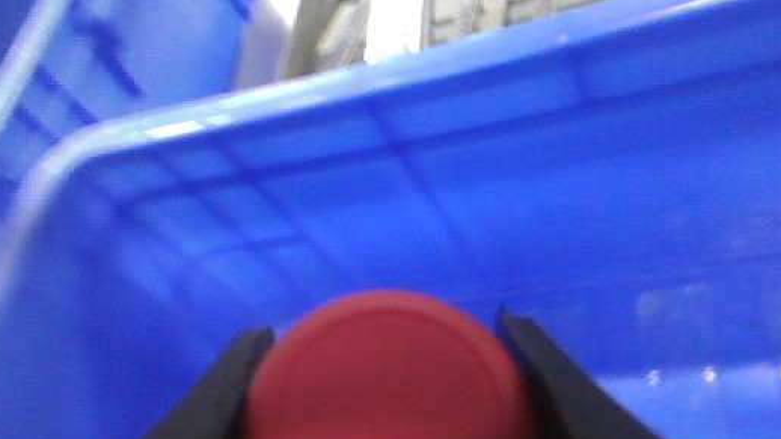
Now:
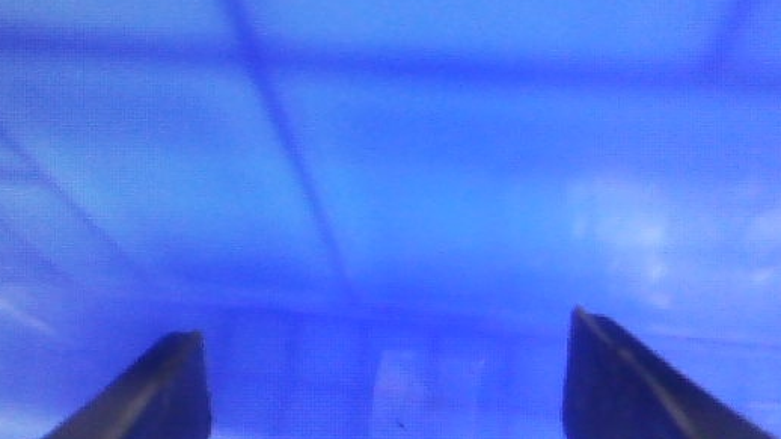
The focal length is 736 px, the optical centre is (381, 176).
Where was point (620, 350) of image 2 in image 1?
on the gripper
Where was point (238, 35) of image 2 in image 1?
[387, 138]
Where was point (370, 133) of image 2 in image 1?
[460, 170]
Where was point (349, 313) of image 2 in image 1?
[492, 297]
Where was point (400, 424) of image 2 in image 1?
hidden
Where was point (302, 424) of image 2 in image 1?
hidden
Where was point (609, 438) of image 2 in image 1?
on the gripper
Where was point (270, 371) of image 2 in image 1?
hidden
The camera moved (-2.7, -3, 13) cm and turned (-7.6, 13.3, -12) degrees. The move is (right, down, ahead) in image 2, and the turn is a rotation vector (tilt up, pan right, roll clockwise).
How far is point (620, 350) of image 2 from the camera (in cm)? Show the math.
Match in image 1: it moves with the camera, so can't triangulate
Estimated depth ≈ 10.0 cm
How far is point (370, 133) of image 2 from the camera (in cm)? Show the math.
Match in image 1: (460, 170)
Lens distortion: small
With the camera's turn undone = (460, 170) rotated by (7.6, -13.3, 12) degrees = (299, 71)
Shift in x = 299 − 370 = -71 px
Pixels from centre = 299 − 381 = -82 px
Depth = (focal length × move right − pixels from centre × move ahead) / shift = (736 × (-2.7) − (-82) × 13) / (-71) = (-1987.2 − (-1066)) / (-71) = -921.2 / (-71) = 13.0 cm
